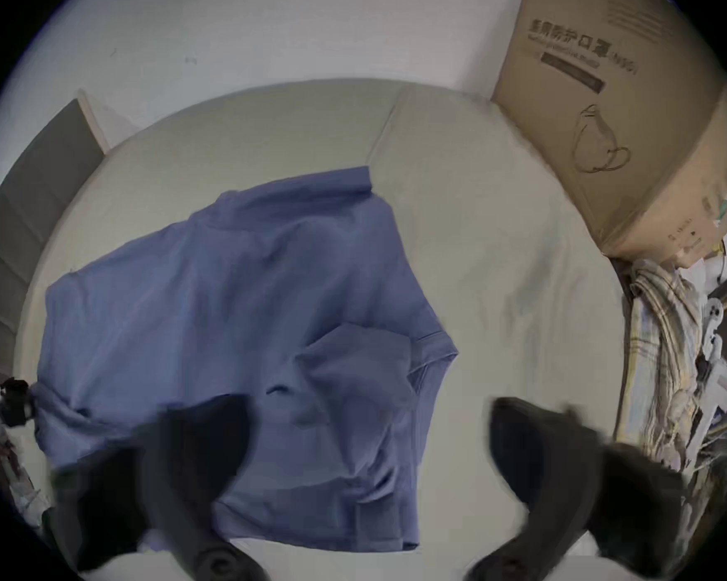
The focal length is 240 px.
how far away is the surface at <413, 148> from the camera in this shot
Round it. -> 11 inches
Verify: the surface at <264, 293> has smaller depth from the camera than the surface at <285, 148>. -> yes
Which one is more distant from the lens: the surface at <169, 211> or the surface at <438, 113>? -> the surface at <438, 113>
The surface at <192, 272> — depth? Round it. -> 8 inches
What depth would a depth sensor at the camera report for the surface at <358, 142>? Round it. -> 11 inches
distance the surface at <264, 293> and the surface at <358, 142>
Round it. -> 9 inches
